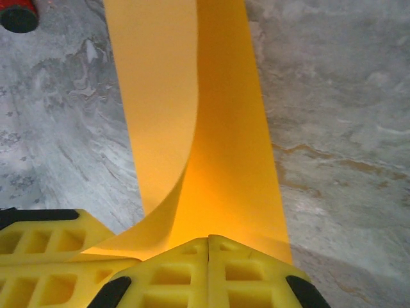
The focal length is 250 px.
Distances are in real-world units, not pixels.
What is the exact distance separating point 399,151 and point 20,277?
133 mm

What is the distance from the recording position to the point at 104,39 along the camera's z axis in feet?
0.623

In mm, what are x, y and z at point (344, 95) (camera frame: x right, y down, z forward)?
(46, -19, 82)

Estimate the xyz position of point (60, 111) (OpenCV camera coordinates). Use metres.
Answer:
(-0.189, -0.056, 0.324)

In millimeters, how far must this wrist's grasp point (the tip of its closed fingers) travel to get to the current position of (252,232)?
36

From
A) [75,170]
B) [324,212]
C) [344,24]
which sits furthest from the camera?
[75,170]

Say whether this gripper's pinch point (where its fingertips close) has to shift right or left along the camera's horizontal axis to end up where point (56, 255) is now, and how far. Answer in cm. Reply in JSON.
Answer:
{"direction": "left", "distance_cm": 5.8}

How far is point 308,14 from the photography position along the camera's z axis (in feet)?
0.273

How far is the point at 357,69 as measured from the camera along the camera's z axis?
0.254 ft

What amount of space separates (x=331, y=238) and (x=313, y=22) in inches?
3.14

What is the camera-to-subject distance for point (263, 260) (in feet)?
0.234

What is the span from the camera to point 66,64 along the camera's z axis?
264 millimetres

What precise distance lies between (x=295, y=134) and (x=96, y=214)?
301 millimetres

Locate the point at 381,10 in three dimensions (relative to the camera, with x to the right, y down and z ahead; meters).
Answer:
(0.049, -0.040, 0.069)

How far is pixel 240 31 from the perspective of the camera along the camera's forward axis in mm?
102

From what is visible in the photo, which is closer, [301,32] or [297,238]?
[301,32]

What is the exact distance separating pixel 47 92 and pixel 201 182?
32.3 cm

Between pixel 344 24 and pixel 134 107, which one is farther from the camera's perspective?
pixel 134 107

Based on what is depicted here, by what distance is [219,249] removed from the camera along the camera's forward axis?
0.081 meters

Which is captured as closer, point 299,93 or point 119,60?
point 299,93

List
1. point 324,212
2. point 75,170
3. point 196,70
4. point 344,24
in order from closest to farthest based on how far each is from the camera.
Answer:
point 344,24 < point 324,212 < point 196,70 < point 75,170

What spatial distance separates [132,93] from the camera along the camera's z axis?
6.33 inches

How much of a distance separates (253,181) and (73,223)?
81 millimetres

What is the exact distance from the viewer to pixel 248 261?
0.071 m

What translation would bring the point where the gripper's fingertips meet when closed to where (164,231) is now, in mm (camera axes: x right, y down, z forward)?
(-18, -4, 8)

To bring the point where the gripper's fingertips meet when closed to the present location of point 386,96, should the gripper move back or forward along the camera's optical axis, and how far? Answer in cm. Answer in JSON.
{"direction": "back", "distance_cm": 2.0}

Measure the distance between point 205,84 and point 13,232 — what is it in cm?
10.3
